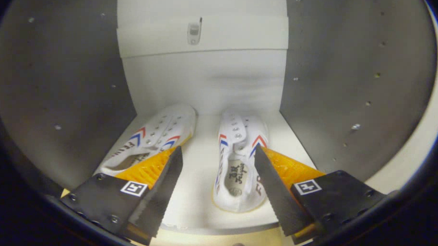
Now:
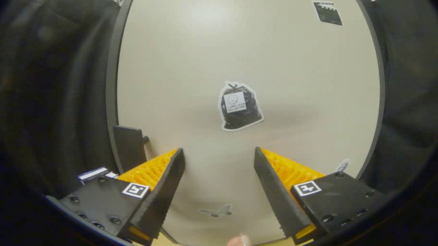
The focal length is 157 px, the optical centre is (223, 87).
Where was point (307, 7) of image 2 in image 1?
out of view
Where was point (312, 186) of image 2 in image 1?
on the gripper
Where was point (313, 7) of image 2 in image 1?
out of view
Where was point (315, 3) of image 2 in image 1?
out of view
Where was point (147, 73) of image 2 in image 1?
out of view
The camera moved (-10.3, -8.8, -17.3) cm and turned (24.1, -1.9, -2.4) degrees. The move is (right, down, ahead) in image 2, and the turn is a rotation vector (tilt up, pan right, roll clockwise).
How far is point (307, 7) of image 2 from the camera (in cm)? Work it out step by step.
Same point in image 1: out of view, so can't triangulate
Depth by eye: about 15.2 cm
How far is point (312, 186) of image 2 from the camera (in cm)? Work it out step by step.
Same point in image 1: it moves with the camera, so can't triangulate
Depth by eye: about 6.1 cm
